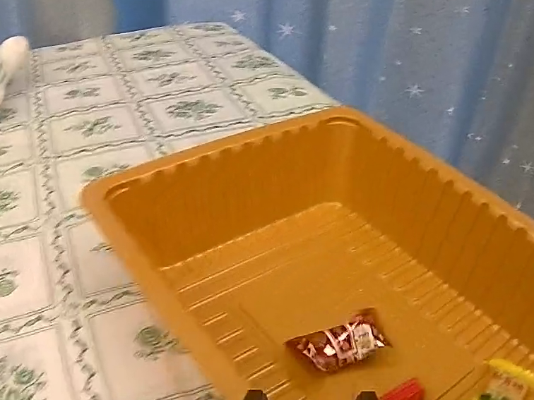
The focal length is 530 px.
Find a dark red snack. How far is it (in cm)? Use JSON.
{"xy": [338, 349], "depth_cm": 27.8}
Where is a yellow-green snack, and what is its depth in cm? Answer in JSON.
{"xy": [506, 393], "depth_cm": 26.6}
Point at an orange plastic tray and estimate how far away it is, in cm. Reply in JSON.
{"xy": [160, 196], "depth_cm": 30.2}
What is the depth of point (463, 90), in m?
0.872
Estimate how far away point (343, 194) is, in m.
0.388
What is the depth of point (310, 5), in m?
0.783
